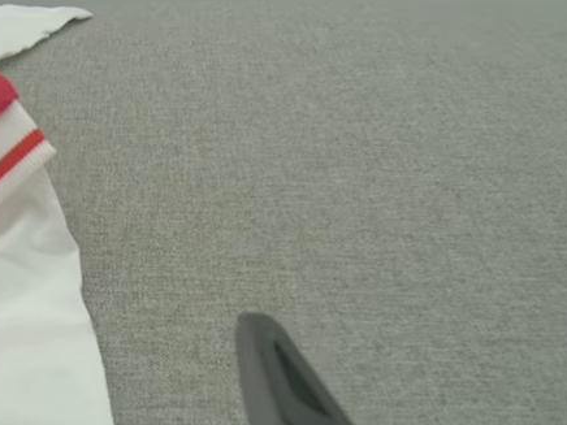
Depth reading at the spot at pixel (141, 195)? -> The spot at pixel (141, 195) is at a depth of 21.1 cm.
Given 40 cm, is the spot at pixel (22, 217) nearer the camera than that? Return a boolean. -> true
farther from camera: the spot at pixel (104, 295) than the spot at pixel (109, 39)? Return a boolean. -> false
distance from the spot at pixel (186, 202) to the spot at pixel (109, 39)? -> Measured in 3D, the distance from the spot at pixel (186, 202) to the spot at pixel (109, 39) is 13.6 cm.
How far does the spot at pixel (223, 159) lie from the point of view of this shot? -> The spot at pixel (223, 159) is at a depth of 23.5 cm.
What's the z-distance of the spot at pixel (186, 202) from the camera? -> The distance between the lens and the spot at pixel (186, 202) is 21.2 cm.
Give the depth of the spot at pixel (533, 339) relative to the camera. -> From the lens, the spot at pixel (533, 339) is about 19.6 cm away.
